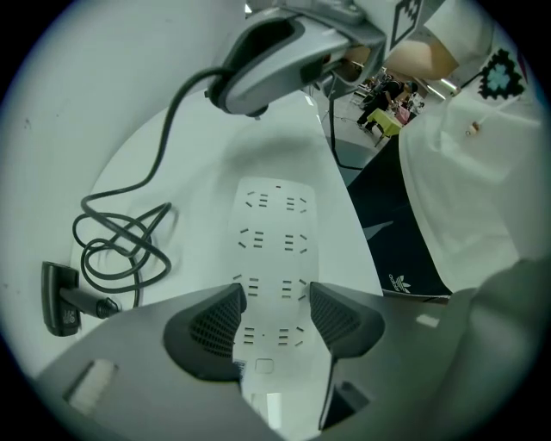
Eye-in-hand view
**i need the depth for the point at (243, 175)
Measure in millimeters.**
186

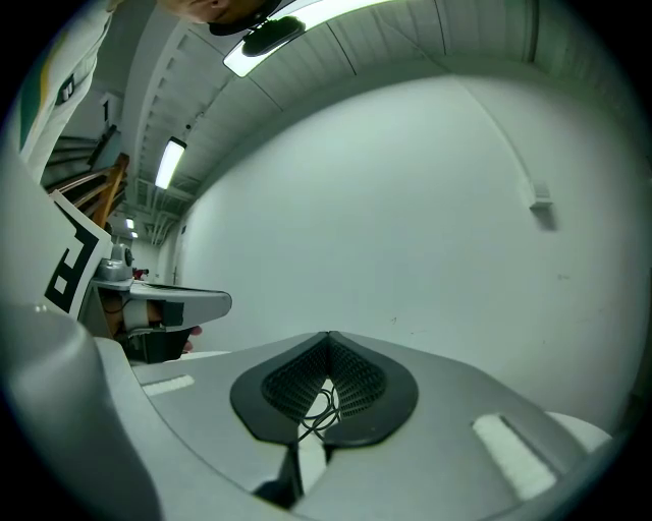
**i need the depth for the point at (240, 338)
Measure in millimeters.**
806

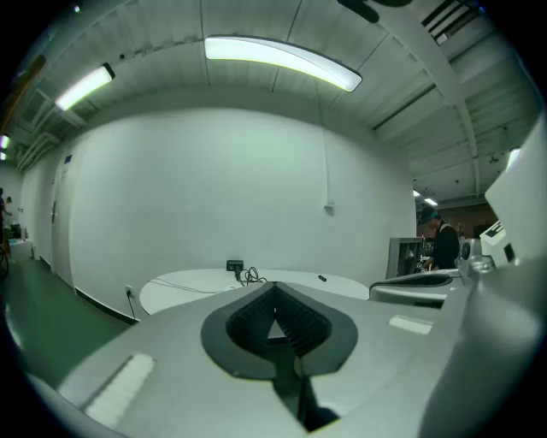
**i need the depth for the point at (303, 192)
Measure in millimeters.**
1036

